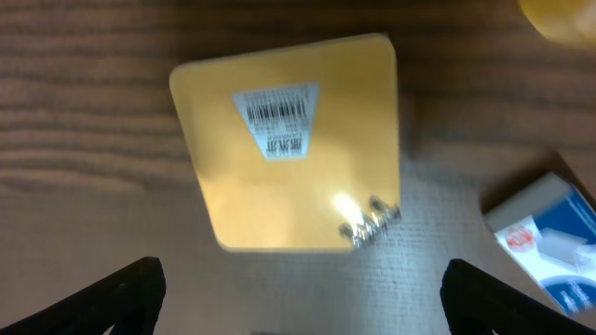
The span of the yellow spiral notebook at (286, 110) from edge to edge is 8.0 centimeters.
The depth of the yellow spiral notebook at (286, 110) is 10.6 centimeters.
